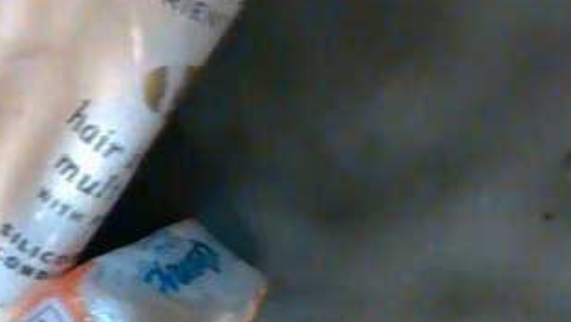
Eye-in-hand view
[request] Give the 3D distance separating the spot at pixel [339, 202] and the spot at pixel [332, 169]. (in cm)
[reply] 0.7 cm
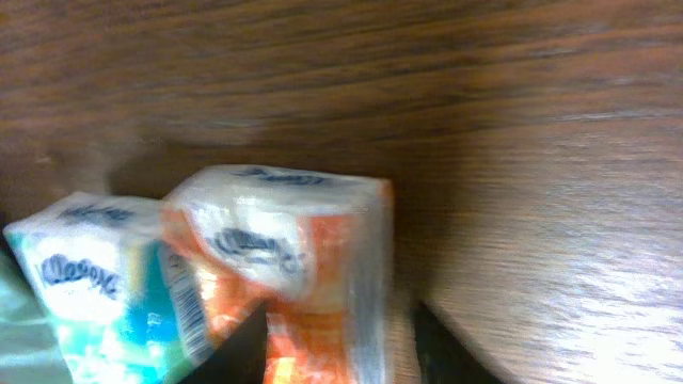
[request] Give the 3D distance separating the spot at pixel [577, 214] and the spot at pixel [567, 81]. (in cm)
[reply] 3.0 cm
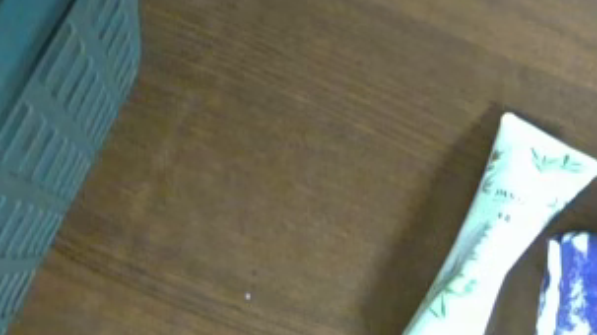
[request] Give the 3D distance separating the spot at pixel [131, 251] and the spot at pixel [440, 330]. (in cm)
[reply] 21.6 cm
